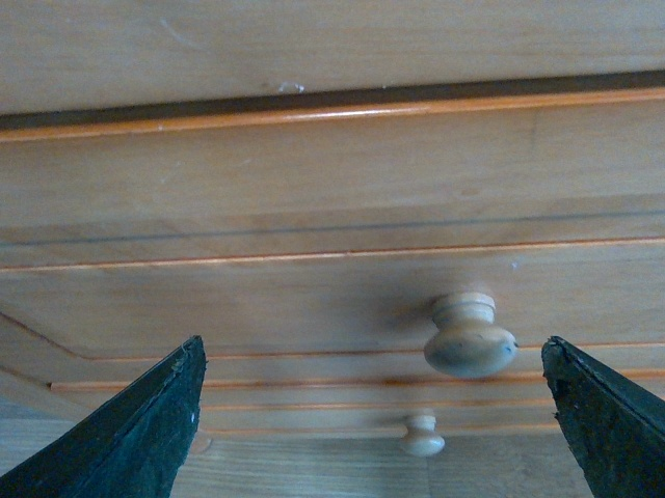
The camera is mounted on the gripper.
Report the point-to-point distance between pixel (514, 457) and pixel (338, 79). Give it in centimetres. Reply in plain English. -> Straight-line distance, pixel (514, 457) to pixel (338, 79): 44.0 cm.
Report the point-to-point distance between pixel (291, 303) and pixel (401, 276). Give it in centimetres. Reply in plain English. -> Straight-line distance, pixel (291, 303) to pixel (401, 276): 3.3 cm.
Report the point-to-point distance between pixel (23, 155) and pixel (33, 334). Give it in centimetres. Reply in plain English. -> Straight-line distance, pixel (23, 155) to pixel (33, 334): 9.4 cm.
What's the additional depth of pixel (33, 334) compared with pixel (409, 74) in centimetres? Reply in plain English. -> The depth of pixel (33, 334) minus the depth of pixel (409, 74) comes out to 8.0 cm.
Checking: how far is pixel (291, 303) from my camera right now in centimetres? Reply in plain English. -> Pixel (291, 303) sits 11.9 cm from the camera.
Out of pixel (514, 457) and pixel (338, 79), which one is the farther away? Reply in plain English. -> Between pixel (338, 79) and pixel (514, 457), the one that lies farther from the camera is pixel (514, 457).
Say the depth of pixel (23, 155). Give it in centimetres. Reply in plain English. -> The photo places pixel (23, 155) at a depth of 7.3 cm.
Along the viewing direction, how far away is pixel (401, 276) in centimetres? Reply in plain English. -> Judging by eye, pixel (401, 276) is 10.7 cm from the camera.
